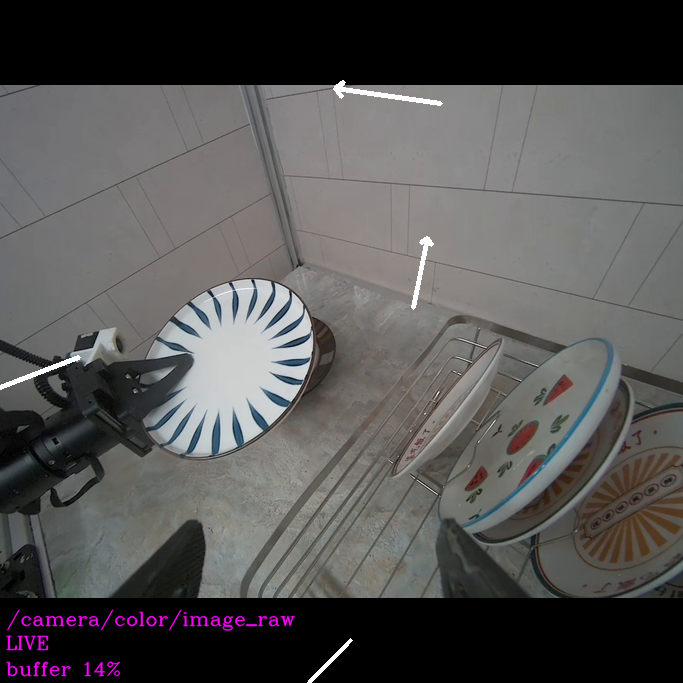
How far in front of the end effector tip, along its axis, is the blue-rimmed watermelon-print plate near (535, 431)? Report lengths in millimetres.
151

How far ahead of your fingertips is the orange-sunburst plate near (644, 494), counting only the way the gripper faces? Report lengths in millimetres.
104

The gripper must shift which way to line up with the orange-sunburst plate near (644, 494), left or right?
right

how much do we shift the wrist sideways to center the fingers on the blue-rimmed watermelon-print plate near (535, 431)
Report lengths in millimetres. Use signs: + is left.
-205

